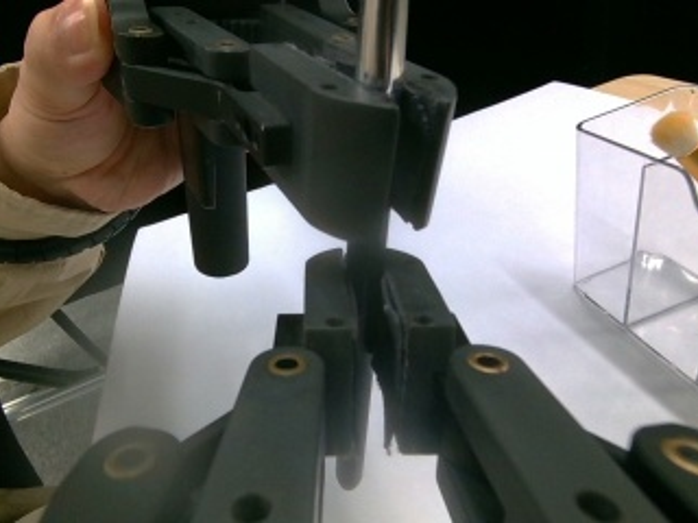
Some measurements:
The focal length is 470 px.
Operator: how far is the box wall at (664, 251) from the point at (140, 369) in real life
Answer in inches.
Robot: Around 12.1 inches.
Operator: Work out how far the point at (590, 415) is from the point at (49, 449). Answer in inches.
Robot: Around 56.5 inches.
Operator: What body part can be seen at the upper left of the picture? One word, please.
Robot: Hand
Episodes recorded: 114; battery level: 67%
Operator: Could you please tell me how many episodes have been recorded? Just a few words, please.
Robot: 114 episodes
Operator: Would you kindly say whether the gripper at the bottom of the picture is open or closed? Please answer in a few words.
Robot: Closed, or nearly so
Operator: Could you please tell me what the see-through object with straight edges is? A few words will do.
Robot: A clear plastic container
